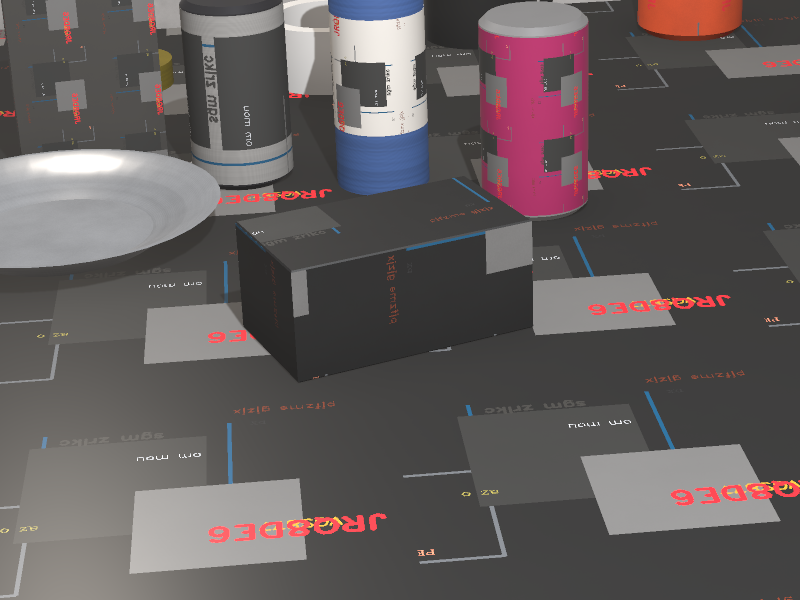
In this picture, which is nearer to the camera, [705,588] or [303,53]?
[705,588]

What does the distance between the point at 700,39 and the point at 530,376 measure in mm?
605

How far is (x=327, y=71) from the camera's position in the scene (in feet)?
4.67

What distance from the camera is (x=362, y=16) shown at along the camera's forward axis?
3.905ft

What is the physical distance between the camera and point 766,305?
1.06 metres

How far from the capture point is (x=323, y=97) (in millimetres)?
1427

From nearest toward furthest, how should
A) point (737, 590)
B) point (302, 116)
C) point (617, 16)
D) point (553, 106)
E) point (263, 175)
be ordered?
point (737, 590) → point (553, 106) → point (263, 175) → point (302, 116) → point (617, 16)

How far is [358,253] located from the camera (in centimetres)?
98.8

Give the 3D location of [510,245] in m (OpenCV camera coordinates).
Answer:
(0.058, -0.029, 1.021)

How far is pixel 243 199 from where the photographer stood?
124.1 cm

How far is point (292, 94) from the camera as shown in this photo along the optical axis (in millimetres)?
1437

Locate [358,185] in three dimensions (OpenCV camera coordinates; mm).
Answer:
(-27, -73, 1239)

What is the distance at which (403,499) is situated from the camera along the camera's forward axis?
2.894 feet

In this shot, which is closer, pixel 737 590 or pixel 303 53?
pixel 737 590

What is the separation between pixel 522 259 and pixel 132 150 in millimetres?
347

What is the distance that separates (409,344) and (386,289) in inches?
1.42

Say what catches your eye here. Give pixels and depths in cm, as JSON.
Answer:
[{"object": "box", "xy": [384, 276], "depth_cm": 99.4}]

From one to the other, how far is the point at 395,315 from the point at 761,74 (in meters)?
0.54
